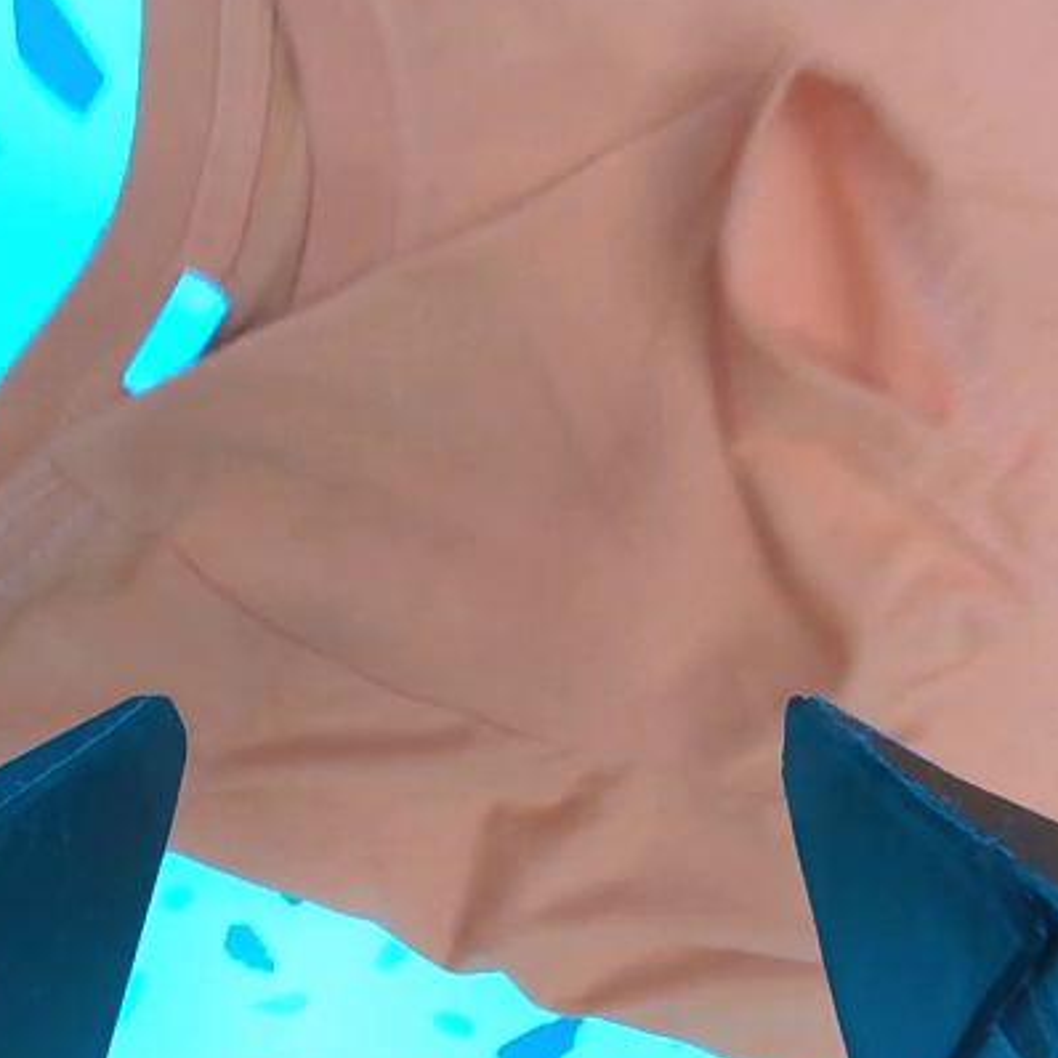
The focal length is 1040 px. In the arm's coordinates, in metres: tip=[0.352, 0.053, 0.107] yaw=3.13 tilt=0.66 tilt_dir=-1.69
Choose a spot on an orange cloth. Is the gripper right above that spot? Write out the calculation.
Orange cloth: pixel (769, 299)
Where the gripper would land: (458, 576)
Gap right in the picture ≈ 0.071 m
Gap up in the picture ≈ 0.064 m
Picture right, in the arm's axes = (cos(yaw), sin(yaw)) = (cos(3.13), sin(3.13)) = (-1.000, 0.012)
Picture up, in the arm's axes = (-sin(yaw), cos(yaw)) = (-0.012, -1.000)
Move = gap right × picture right + gap up × picture up = 0.071 × (-1.000, 0.012) + 0.064 × (-0.012, -1.000) = (-0.072, -0.063) m
Target = tip + move = (0.352, 0.053) + (-0.072, -0.063) = (0.280, -0.010) m
Length of the move = √((-0.072)² + (-0.063)²) = 0.096 m
Lined up (within 0.02 m)? 0.096 ≥ 0.02, so no
